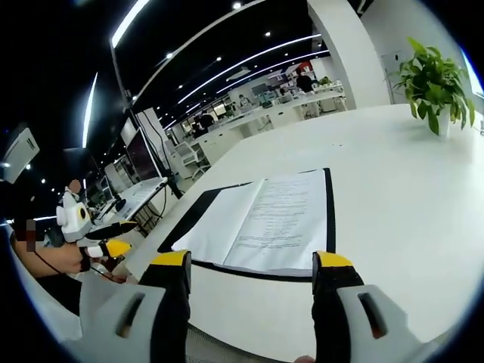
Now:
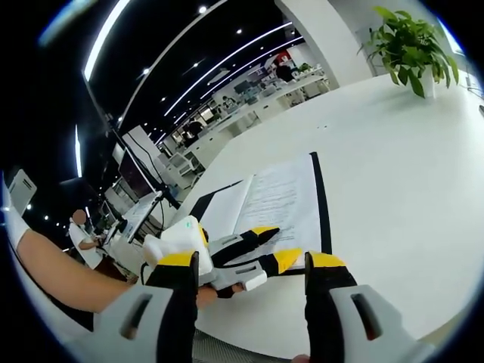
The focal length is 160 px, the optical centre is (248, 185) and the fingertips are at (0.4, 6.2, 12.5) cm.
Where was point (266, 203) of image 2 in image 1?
[276, 209]
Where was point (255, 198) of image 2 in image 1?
[265, 202]
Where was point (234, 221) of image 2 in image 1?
[240, 221]
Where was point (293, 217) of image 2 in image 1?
[301, 226]
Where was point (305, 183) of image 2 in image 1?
[316, 196]
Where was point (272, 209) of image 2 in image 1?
[281, 215]
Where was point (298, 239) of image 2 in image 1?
[304, 247]
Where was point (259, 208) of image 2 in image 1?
[267, 212]
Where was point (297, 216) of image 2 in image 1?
[305, 226]
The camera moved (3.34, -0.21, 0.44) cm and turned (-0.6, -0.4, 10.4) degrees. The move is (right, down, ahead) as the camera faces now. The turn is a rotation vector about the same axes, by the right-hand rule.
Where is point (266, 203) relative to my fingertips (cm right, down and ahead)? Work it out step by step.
In image 1: (276, 209)
Lens distortion: small
With the camera's turn undone = (276, 209) rotated by (0.6, 0.4, -10.4) degrees = (281, 202)
Shift in x = 281 - 266 = 15 px
Pixels from centre = 281 - 248 = 33 px
Depth = (focal length * move right - pixels from centre * move ahead) / shift = (160 * 3.34 - 33 * 0.44) / 15 = (534.4 - 14.52) / 15 = 519.88 / 15 = 34.7 cm
Right of the camera = (x - centre x) * depth / focal length = (266 - 248) * 34.7 / 160 = 3.9 cm
Down from the camera = (y - centre y) * depth / focal length = (203 - 185) * 34.7 / 160 = 3.9 cm
Offset = (right, down, depth) - fingertips = (3.9, 3.9, 34.7) - (0.4, 6.2, 12.5) = (3.5, -2.3, 22.2) cm
Between the fingers? no
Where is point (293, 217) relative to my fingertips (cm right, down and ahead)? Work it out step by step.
In image 1: (301, 226)
Lens distortion: too large to triangulate
Estimated depth: about 27.3 cm
Right of the camera: about 8.0 cm
Down from the camera: about 5.8 cm
Offset = (right, down, depth) - fingertips = (8.0, 5.8, 27.3) - (0.4, 6.2, 12.5) = (7.6, -0.4, 14.8) cm
Between the fingers? no
